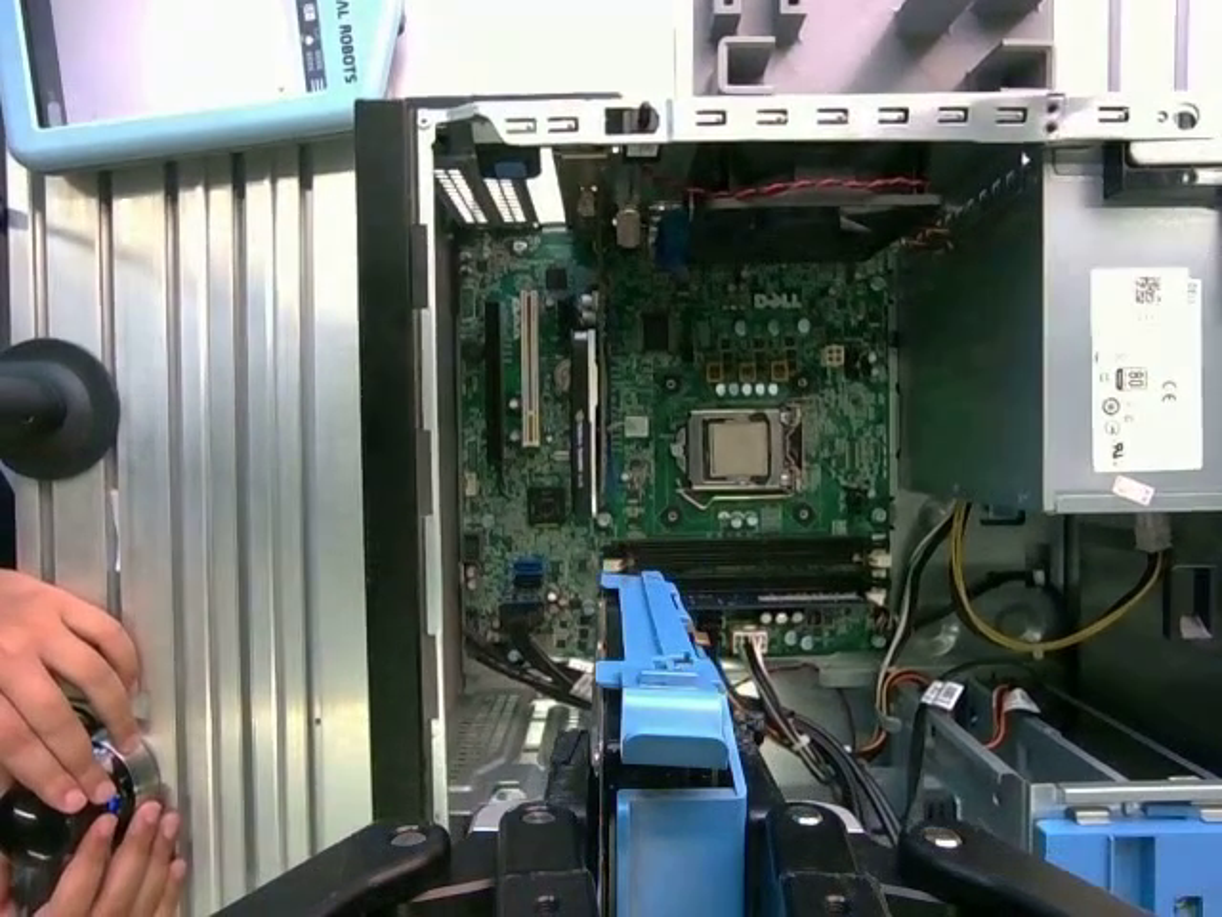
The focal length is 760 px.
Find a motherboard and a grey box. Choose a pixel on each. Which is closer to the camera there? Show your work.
Motherboard: pixel (690, 428), depth ~ 42.5 cm
Grey box: pixel (999, 405), depth ~ 32.2 cm
Depths: 32.2 < 42.5
Closer to the camera: grey box
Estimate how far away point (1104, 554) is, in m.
0.404
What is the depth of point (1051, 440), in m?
0.289
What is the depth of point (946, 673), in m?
0.416
